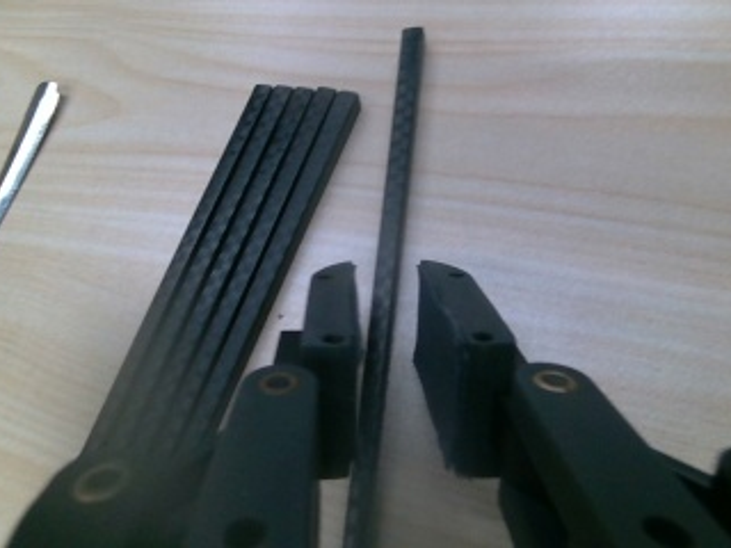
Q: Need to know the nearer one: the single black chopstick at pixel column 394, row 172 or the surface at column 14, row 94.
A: single black chopstick at pixel column 394, row 172
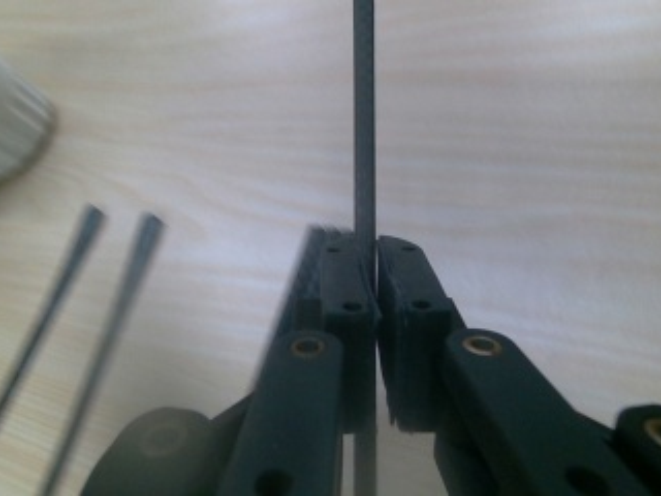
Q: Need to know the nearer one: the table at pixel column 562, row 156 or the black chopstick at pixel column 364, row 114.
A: black chopstick
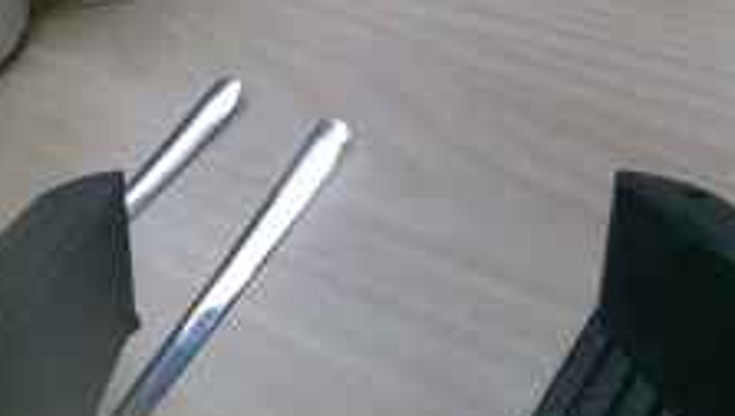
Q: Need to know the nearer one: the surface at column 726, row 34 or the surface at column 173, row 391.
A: surface at column 173, row 391
